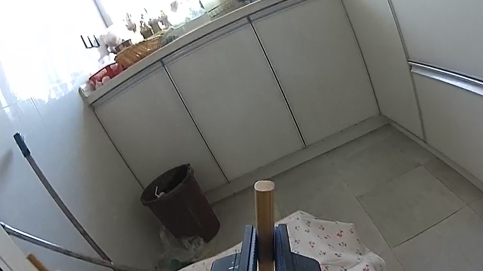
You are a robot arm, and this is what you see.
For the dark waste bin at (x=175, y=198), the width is 215 millimeters.
